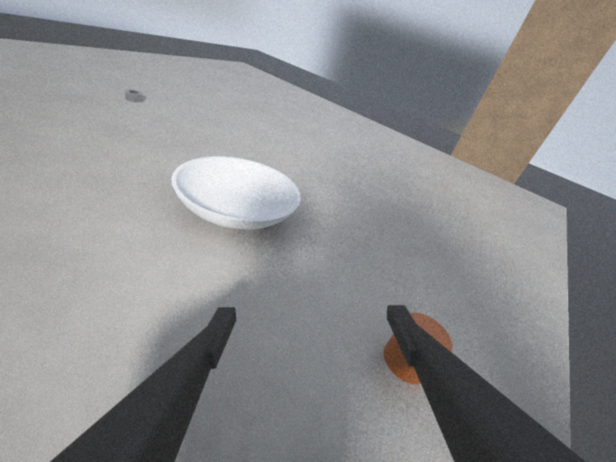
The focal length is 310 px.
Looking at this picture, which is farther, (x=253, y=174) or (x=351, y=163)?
(x=351, y=163)

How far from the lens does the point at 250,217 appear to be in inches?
10.36

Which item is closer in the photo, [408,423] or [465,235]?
[408,423]

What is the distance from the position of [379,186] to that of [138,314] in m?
0.31

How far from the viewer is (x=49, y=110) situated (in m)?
0.33

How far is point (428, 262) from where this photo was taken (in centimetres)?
28.6

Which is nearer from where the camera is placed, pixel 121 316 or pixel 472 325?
pixel 121 316

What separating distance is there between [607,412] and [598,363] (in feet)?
0.80

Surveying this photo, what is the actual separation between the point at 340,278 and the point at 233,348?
0.10 m

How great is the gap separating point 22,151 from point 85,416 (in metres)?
0.25

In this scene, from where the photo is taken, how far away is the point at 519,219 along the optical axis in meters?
0.43

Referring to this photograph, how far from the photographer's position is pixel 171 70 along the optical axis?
59.4 cm

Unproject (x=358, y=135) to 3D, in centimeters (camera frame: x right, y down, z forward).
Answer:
(9.2, -17.2, 56.5)

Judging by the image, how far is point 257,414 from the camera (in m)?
0.14

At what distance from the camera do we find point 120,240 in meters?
0.21

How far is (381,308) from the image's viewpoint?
222mm

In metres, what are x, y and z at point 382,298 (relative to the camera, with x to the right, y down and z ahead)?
(0.055, 0.050, 0.231)
